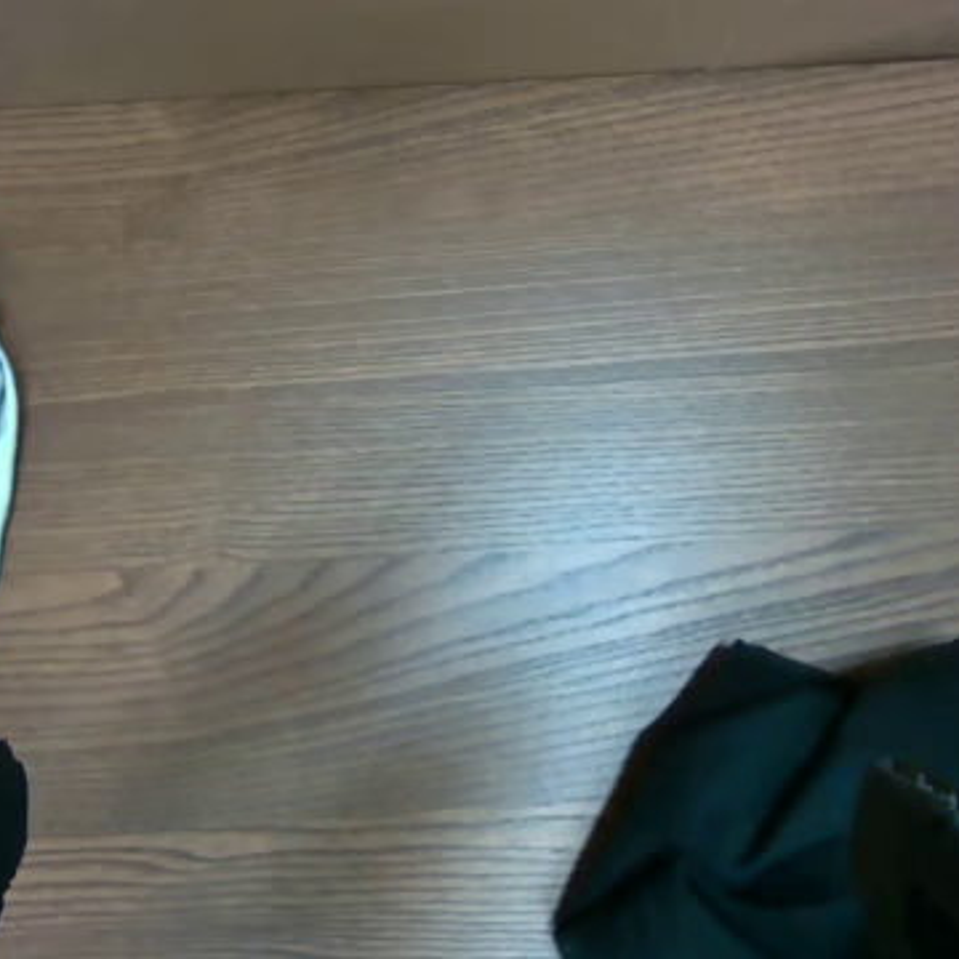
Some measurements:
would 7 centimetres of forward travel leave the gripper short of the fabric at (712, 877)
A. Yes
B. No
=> A
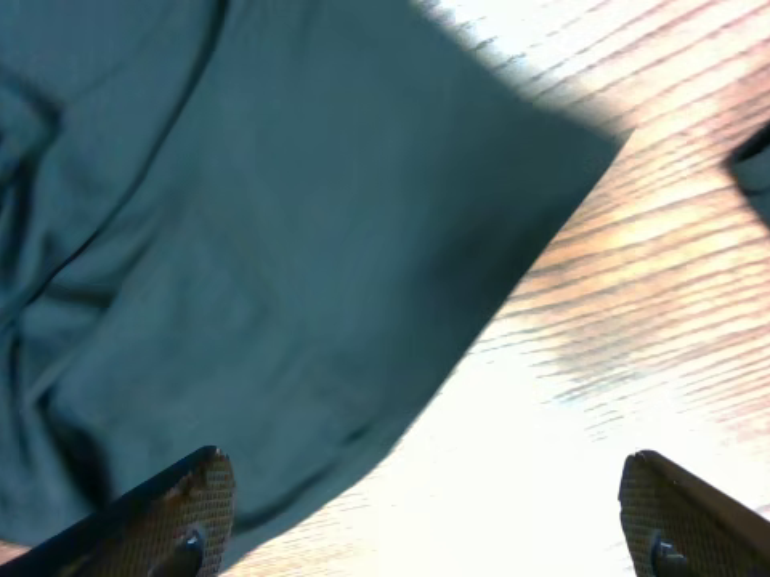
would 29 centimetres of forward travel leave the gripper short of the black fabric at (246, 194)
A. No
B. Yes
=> A
